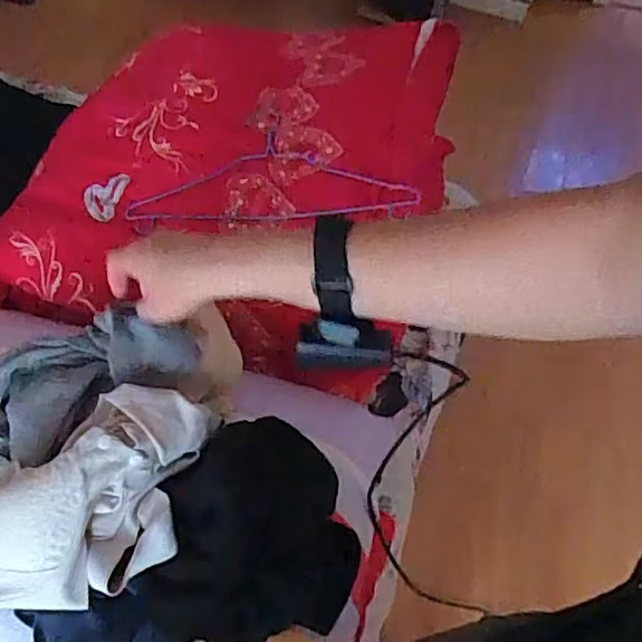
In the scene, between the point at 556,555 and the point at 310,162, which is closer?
the point at 310,162

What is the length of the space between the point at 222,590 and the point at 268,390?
0.361m

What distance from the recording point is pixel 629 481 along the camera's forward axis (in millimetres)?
1562

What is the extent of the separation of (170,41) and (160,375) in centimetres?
69.9

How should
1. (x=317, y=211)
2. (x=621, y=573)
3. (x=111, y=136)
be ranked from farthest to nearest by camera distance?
(x=621, y=573) → (x=111, y=136) → (x=317, y=211)

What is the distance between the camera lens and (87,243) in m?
0.863

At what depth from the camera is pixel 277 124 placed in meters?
0.969

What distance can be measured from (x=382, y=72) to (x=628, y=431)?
0.993 metres

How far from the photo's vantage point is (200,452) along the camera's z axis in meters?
0.606

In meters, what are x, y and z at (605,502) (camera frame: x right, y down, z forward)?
(0.616, 0.408, 1.562)

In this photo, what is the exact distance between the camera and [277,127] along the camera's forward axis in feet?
3.162

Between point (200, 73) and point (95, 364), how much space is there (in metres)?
0.587

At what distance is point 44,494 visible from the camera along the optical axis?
1.689 ft

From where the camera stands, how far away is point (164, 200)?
90.0 cm

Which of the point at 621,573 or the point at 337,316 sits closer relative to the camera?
the point at 337,316

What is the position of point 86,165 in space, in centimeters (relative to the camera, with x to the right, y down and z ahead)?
(-35.7, -23.3, 94.5)

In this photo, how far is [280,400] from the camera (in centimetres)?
89.7

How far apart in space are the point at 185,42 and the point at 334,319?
0.788 metres

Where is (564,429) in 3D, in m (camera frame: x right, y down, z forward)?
(0.535, 0.249, 1.582)

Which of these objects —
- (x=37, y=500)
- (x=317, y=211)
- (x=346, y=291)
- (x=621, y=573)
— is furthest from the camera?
(x=621, y=573)

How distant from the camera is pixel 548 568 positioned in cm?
153.5

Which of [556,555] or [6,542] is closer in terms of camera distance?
[6,542]

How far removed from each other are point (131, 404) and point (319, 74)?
0.671 metres
